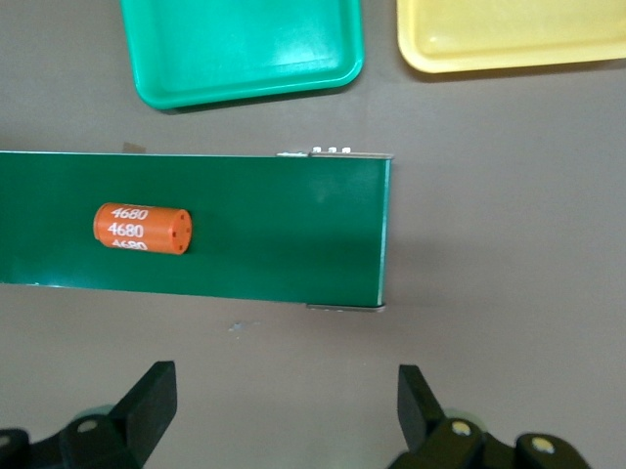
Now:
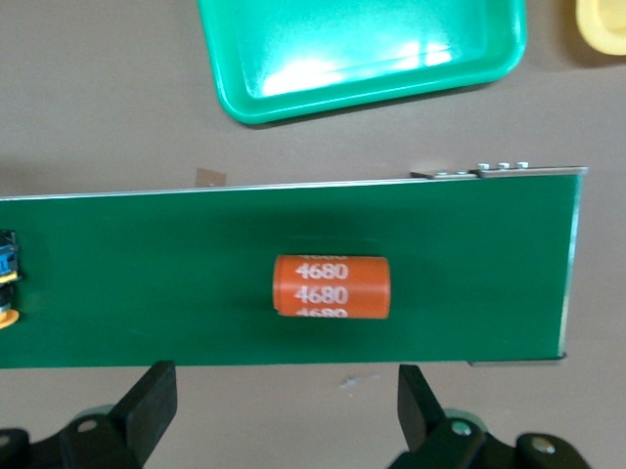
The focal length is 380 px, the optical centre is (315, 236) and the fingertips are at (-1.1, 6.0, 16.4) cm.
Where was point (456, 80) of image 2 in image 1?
[311, 84]
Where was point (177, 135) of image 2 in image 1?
[110, 115]
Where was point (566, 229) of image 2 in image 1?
[378, 201]
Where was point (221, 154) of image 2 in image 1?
[142, 132]
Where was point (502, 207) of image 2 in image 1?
[324, 180]
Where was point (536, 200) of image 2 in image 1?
[351, 177]
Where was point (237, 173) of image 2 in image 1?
[153, 147]
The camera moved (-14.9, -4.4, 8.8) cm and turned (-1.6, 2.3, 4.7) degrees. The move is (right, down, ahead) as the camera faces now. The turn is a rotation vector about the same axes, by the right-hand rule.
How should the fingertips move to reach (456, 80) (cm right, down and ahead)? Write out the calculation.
In image 1: (311, 84)
Lens distortion: small
With the camera's turn undone = (311, 84) rotated by (1.6, -2.3, -4.7) degrees = (283, 73)
Disparity in x = 283 - 456 = -173 px
Pixels from centre = 283 - 315 = -32 px
Depth = (focal length * move right - pixels from centre * move ahead) / disparity = (380 * (-14.9) - (-32) * 8.8) / (-173) = (-5662 - (-281.6)) / (-173) = -5380.4 / (-173) = 31.1 cm
Right of the camera = (x - centre x) * depth / focal length = (456 - 315) * 31.1 / 380 = 11.5 cm
Down from the camera = (y - centre y) * depth / focal length = (80 - 236) * 31.1 / 380 = -12.8 cm
From the fingertips = (right, down, depth) - fingertips = (11.5, -12.8, 31.1) - (-1.1, 6.0, 16.4) = (12.6, -18.8, 14.7) cm
Between the fingers? no
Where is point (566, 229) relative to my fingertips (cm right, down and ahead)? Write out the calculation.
In image 1: (378, 201)
Lens distortion: small
With the camera's turn undone = (378, 201) rotated by (1.6, -2.3, -4.7) degrees = (359, 186)
Disparity in x = 359 - 566 = -207 px
Pixels from centre = 359 - 315 = 44 px
Depth = (focal length * move right - pixels from centre * move ahead) / disparity = (380 * (-14.9) - 44 * 8.8) / (-207) = (-5662 - 387.2) / (-207) = -6049.2 / (-207) = 29.2 cm
Right of the camera ~ 19.6 cm
Down from the camera ~ -0.5 cm
From the fingertips = (right, down, depth) - fingertips = (19.6, -0.5, 29.2) - (-1.1, 6.0, 16.4) = (20.7, -6.5, 12.8) cm
Between the fingers? no
